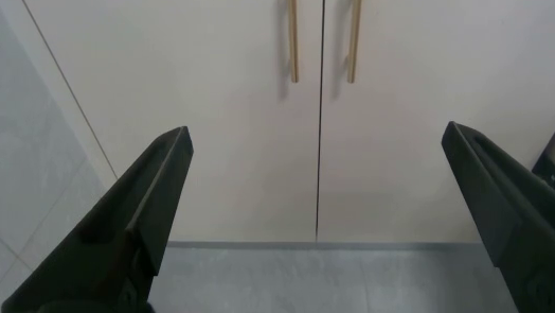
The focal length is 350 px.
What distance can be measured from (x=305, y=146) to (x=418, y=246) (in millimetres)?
499

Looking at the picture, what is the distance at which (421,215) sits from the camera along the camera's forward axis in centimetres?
72.3

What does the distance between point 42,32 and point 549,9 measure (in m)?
0.665

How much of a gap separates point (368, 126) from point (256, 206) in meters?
0.290

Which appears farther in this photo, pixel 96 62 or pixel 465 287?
pixel 465 287

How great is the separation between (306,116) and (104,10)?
313 mm

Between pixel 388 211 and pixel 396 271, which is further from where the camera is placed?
pixel 396 271

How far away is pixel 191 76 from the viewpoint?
51.1 cm

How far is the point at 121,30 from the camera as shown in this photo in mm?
466

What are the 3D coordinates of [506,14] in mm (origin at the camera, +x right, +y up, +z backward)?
(293, 182, -423)

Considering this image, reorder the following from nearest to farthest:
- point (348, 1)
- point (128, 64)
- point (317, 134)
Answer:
point (348, 1)
point (128, 64)
point (317, 134)

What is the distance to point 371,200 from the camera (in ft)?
2.269

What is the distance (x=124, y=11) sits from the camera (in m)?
0.447

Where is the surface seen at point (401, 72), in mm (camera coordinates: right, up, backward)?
(179, 121, -489)

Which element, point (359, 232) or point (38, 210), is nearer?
point (38, 210)

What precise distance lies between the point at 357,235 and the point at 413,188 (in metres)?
0.184

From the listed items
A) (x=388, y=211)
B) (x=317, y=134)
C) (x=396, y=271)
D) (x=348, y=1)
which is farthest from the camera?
(x=396, y=271)

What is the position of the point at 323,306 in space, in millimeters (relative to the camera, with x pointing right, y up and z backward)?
(108, -350, -810)

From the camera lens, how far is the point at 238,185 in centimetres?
67.4

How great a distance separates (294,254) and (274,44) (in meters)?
0.599

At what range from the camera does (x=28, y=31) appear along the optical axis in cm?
47.6

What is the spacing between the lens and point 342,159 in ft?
2.020

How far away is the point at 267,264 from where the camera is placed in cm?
89.1
